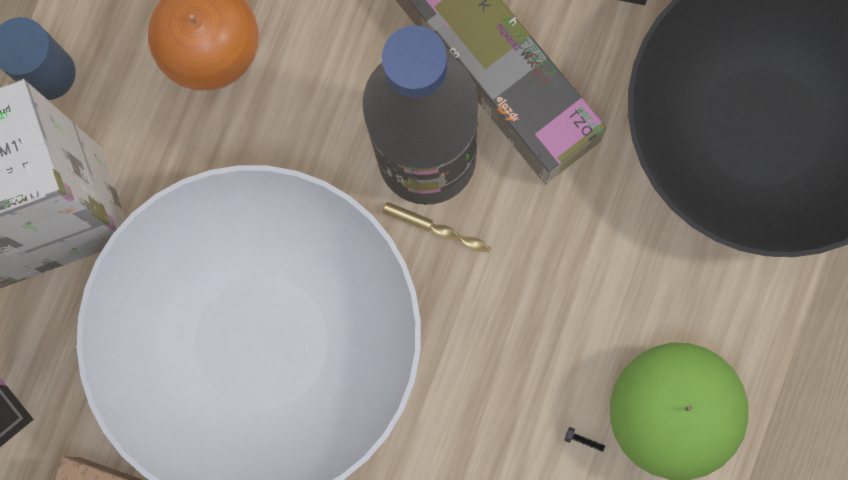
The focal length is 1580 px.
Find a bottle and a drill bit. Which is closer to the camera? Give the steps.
Bottle: pixel (422, 117), depth: about 77.8 cm
Drill bit: pixel (436, 228), depth: about 94.2 cm
Compare the depths: 77.8 < 94.2
Answer: bottle
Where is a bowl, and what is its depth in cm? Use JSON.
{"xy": [748, 121], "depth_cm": 94.9}
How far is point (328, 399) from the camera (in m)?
0.929
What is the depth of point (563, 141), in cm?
91.2
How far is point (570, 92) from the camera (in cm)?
91.6
